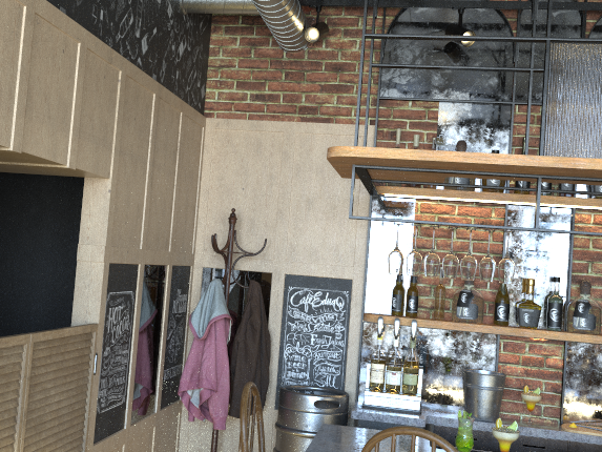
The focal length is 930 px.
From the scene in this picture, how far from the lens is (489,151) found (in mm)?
5229

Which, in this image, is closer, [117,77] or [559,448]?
[117,77]

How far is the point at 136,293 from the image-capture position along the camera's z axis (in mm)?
4321

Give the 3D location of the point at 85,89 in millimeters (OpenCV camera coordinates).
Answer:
(-825, -521, 3472)

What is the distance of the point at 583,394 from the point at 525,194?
1095 millimetres

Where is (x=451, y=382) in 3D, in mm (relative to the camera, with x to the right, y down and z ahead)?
(811, 848, 5189)

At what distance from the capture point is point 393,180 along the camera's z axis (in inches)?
173

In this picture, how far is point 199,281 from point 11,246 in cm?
110

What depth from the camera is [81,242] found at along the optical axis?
383 cm

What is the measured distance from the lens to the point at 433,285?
17.2 feet

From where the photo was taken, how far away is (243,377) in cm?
506

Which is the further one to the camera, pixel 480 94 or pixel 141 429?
pixel 480 94

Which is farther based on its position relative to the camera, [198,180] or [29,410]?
[198,180]

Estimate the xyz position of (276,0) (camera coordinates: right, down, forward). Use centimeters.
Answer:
(-12, -107, 439)

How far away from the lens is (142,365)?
451 centimetres

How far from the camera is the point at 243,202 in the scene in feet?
17.7

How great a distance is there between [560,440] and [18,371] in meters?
2.94

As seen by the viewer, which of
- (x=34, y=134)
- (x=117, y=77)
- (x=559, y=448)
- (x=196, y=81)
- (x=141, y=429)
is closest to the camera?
(x=34, y=134)

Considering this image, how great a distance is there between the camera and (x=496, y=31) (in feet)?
17.2

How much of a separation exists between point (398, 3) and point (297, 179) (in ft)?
3.67

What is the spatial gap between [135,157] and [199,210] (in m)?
1.29

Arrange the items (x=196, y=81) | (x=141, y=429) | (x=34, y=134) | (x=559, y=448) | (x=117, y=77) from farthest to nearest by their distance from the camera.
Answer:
(x=196, y=81) > (x=559, y=448) > (x=141, y=429) > (x=117, y=77) > (x=34, y=134)

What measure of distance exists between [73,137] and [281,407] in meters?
2.22
